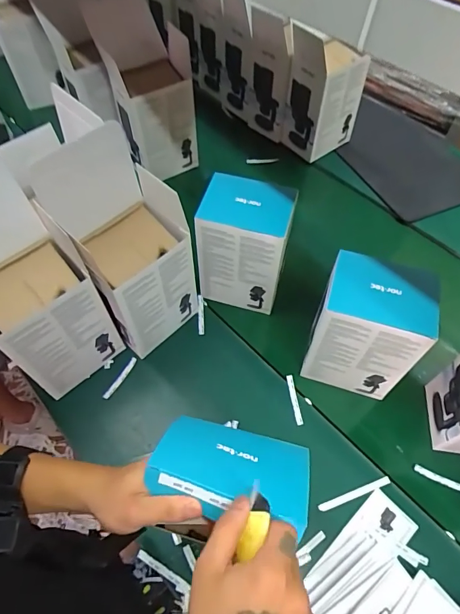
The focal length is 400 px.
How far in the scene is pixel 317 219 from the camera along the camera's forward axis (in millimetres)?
1080

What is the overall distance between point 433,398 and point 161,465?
0.530 metres

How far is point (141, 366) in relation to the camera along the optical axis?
0.742 metres

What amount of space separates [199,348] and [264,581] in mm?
512

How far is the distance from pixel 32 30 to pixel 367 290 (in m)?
1.018

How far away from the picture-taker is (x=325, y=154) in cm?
108.9

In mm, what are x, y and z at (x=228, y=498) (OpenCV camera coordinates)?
(-1, 166, 346)

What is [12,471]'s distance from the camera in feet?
1.228

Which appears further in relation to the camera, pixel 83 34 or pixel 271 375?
pixel 83 34

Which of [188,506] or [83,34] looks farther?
[83,34]

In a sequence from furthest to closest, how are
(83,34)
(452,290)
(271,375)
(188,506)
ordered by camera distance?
1. (452,290)
2. (83,34)
3. (271,375)
4. (188,506)

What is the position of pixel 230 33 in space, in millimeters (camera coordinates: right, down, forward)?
(2, -681, 998)

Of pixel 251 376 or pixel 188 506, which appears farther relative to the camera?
pixel 251 376

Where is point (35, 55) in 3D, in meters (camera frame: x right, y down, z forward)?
(-0.497, -0.640, 1.021)

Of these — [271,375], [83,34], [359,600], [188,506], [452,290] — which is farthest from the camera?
[452,290]

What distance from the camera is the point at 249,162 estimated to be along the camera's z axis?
1.089 metres

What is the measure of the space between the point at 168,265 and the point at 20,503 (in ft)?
1.174

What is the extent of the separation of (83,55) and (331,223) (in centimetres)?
71.5

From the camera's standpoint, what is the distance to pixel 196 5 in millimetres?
1043

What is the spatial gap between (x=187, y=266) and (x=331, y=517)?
453 millimetres

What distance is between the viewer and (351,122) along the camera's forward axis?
1.079 m

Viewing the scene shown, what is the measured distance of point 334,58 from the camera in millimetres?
910

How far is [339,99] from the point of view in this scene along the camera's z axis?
96.8 cm
